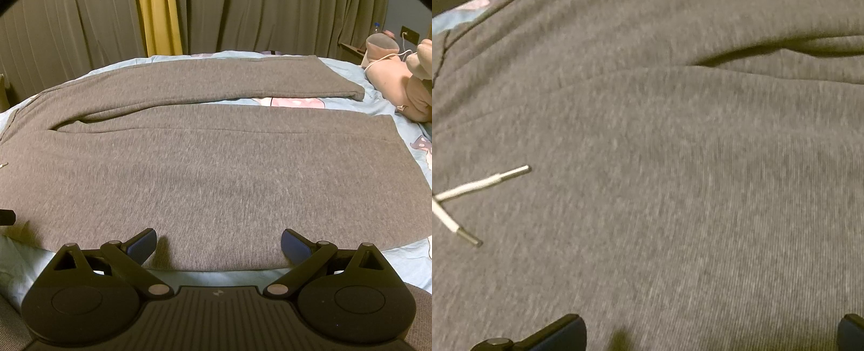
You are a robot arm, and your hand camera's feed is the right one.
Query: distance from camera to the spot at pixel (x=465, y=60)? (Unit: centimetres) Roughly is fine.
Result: Roughly 37 centimetres
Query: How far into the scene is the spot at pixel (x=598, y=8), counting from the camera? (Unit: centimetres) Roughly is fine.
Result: Roughly 36 centimetres
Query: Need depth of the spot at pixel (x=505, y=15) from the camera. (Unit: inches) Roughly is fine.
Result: Roughly 15 inches
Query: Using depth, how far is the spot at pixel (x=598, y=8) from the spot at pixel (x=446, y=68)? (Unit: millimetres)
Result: Roughly 167 millimetres
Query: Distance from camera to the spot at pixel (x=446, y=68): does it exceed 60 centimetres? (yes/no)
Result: No
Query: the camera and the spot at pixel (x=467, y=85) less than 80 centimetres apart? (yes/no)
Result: Yes
